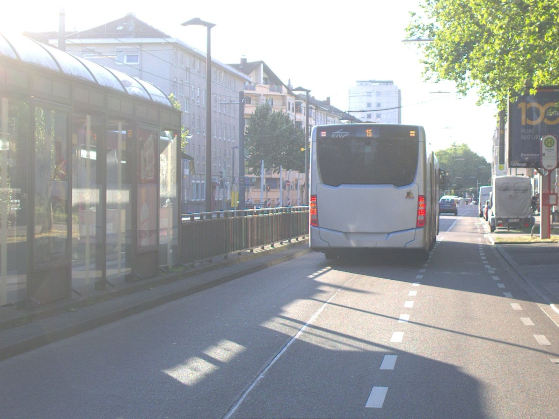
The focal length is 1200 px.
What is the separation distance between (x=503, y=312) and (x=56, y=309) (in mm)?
6216

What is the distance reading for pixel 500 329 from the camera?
46.0 feet

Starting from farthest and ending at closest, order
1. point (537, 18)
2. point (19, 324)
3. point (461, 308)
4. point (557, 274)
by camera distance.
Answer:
point (537, 18), point (557, 274), point (461, 308), point (19, 324)

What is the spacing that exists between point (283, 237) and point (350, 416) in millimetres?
20926

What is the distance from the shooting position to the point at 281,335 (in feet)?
42.9

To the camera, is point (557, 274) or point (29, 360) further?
point (557, 274)

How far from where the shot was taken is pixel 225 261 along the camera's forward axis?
22.8 meters

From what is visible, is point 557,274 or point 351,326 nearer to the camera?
point 351,326

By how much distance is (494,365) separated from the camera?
36.2ft

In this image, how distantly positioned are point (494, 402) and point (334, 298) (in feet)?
29.3

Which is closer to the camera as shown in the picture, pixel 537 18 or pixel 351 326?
pixel 351 326

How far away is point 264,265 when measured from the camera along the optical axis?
23739mm

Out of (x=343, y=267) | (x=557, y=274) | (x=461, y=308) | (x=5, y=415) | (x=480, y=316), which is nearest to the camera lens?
(x=5, y=415)

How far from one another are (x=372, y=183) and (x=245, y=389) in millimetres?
15930

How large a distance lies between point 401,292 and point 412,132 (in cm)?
637

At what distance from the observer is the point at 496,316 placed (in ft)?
51.1

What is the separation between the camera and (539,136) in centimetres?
4144

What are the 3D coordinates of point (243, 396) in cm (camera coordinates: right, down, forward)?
(-28, 142, 916)

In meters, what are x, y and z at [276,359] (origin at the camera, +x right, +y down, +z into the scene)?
(-0.03, 1.39, 11.14)

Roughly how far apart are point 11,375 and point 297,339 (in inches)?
148

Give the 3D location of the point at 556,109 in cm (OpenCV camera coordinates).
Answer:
(957, -345, 4132)

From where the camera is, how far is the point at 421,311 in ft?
53.1

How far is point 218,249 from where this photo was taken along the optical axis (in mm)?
21836
